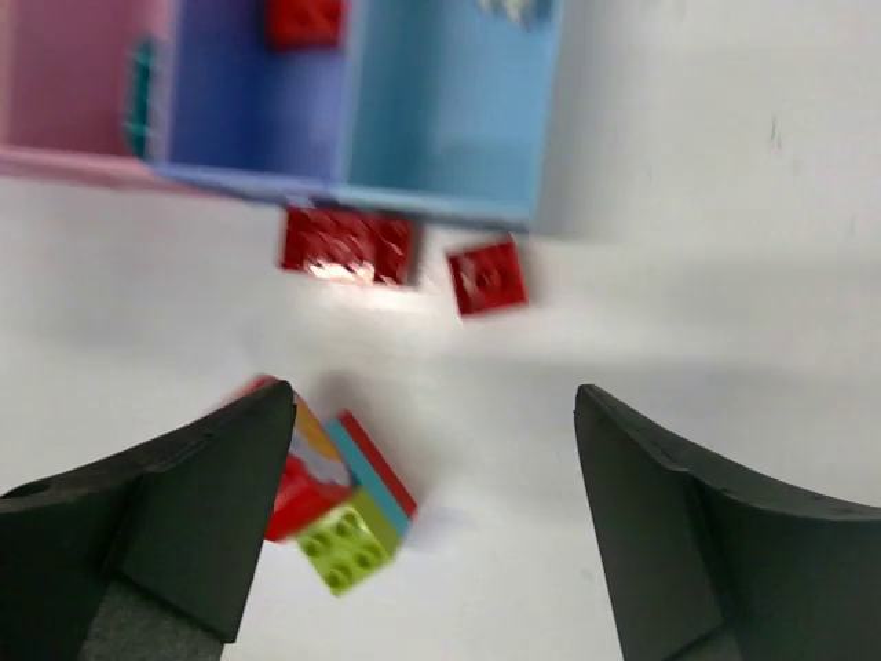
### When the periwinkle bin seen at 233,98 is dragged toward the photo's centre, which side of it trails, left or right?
Left

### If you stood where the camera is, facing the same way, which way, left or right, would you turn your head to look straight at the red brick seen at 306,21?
Left

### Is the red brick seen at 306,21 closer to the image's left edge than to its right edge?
Yes

